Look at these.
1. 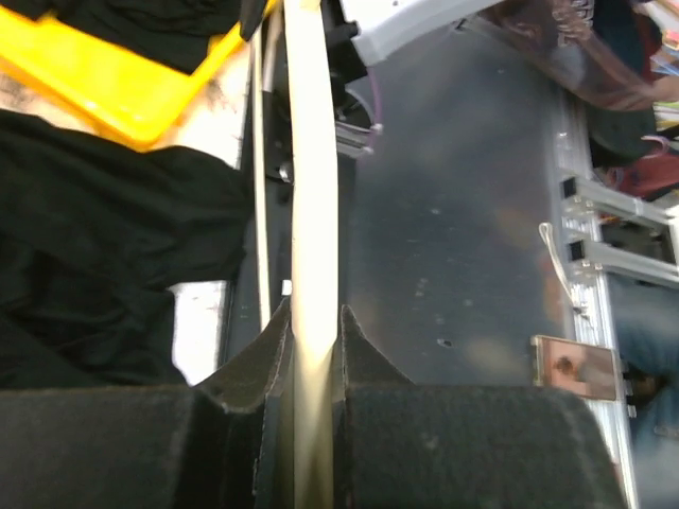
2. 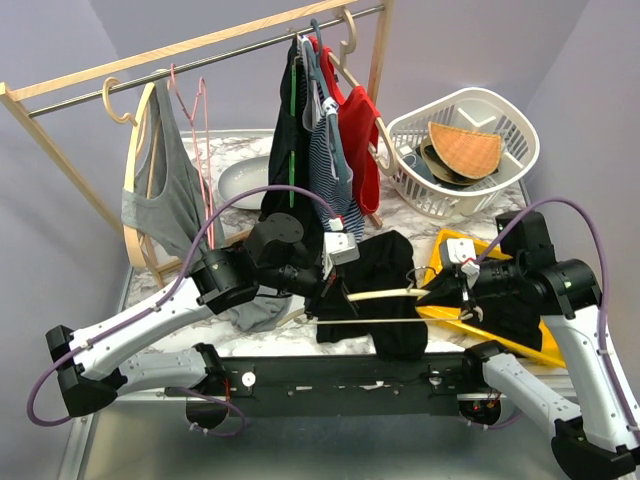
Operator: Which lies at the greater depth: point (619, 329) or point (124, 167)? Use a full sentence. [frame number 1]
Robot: When point (619, 329) and point (124, 167) are compared by camera distance, the farther is point (619, 329).
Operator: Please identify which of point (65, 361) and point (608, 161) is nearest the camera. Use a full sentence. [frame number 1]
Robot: Out of point (65, 361) and point (608, 161), closest to the camera is point (65, 361).
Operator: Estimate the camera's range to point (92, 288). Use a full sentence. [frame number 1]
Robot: Relative to the camera, point (92, 288) sits at a depth of 32.3 centimeters.
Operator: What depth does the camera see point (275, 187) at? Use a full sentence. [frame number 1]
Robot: Point (275, 187) appears at a camera distance of 45.9 centimeters.
